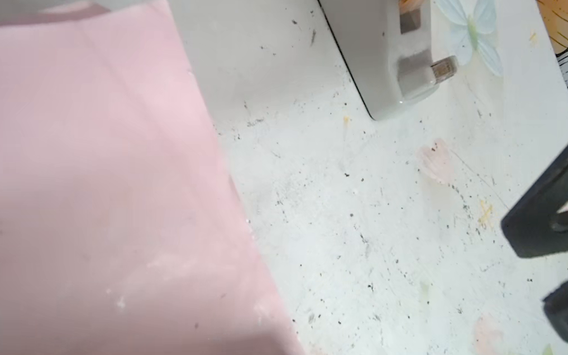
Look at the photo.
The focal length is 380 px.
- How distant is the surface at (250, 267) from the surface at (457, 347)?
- It comes to 21.6 cm.
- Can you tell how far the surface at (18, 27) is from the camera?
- About 7.5 cm.
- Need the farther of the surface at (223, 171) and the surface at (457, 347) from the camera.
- The farther one is the surface at (457, 347).
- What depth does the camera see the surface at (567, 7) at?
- The depth is 45.5 cm.
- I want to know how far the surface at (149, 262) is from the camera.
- The depth is 8.3 cm.
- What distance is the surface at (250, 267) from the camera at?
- It's roughly 9.5 cm from the lens.
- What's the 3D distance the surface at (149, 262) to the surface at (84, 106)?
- roughly 3.3 cm
